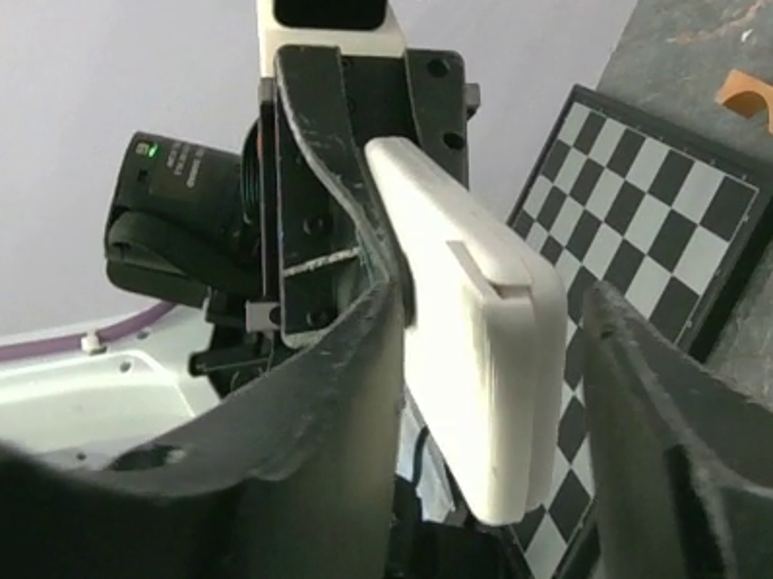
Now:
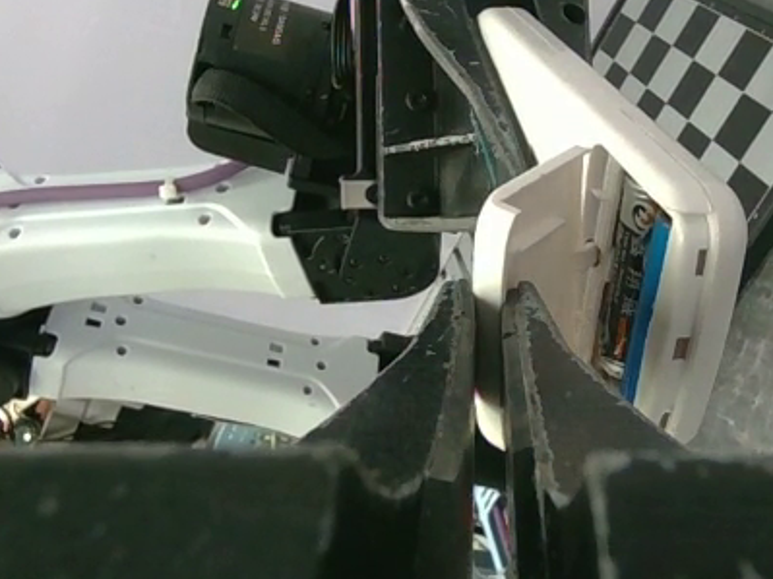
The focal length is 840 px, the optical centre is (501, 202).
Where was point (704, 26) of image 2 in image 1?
[632, 147]
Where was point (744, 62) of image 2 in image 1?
[670, 180]
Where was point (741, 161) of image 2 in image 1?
[673, 273]
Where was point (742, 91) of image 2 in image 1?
[670, 207]
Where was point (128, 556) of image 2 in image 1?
on the gripper
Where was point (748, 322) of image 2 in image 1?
hidden
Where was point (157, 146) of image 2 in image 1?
[111, 290]
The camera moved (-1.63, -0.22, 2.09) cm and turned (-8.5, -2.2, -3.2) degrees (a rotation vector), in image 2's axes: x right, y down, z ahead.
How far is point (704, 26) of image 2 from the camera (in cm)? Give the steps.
In image 1: (632, 147)
Lens distortion: small
Without the rotation = (632, 147) rotated by (8.5, 2.2, 3.2) degrees = (675, 28)
Shift in x = 675 - 704 = -29 px
Pixels from centre = 675 - 501 = 174 px
Depth = (focal length * move right - pixels from centre * move ahead) / shift = (840 * (-1.63) - 174 * 2.09) / (-29) = (-1369.2 - 363.66) / (-29) = -1732.86 / (-29) = 59.8 cm
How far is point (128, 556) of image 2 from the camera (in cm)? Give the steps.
In image 1: it moves with the camera, so can't triangulate
Estimated depth ≈ 3.2 cm
